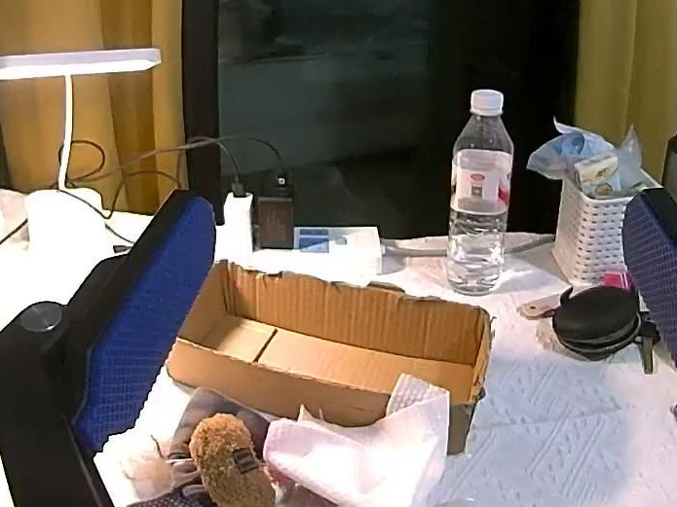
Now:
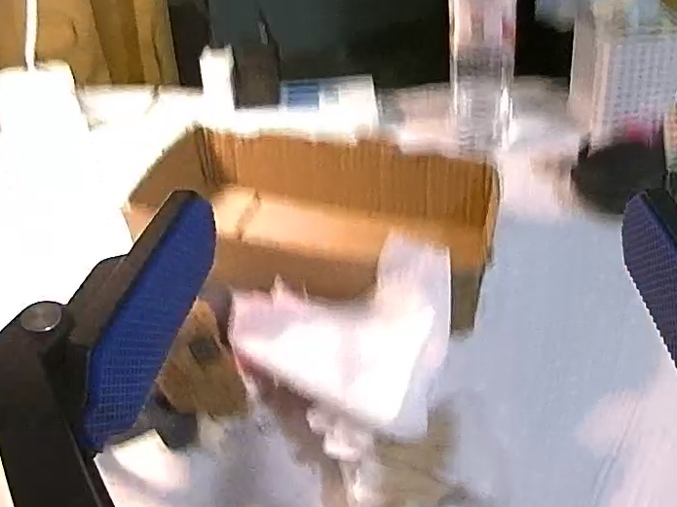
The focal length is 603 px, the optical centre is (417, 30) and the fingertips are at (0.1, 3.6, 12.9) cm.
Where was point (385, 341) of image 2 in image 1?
[393, 461]
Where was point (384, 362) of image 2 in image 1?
[393, 478]
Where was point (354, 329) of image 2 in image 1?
[367, 450]
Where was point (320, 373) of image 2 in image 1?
[340, 482]
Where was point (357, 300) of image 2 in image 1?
[369, 428]
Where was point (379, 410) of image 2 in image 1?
out of view
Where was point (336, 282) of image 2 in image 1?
[351, 412]
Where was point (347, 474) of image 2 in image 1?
out of view
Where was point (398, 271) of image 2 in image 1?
[405, 405]
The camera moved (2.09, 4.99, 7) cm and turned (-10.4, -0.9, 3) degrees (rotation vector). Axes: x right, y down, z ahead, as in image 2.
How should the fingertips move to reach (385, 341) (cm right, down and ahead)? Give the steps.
Match in image 1: (393, 461)
Lens distortion: too large to triangulate
Depth: about 28.6 cm
Right of the camera: about -1.7 cm
Down from the camera: about 16.4 cm
Offset = (right, down, depth) - fingertips = (-1.7, 16.4, 28.6) - (0.1, 3.6, 12.9) = (-1.8, 12.8, 15.7) cm
Between the fingers? no
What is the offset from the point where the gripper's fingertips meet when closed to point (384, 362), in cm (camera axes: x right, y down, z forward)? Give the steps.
Match in image 1: (393, 478)
Lens distortion: too large to triangulate
Depth: about 27.2 cm
Right of the camera: about -1.7 cm
Down from the camera: about 16.9 cm
Offset = (right, down, depth) - fingertips = (-1.7, 16.9, 27.2) - (0.1, 3.6, 12.9) = (-1.8, 13.3, 14.3) cm
Between the fingers? no
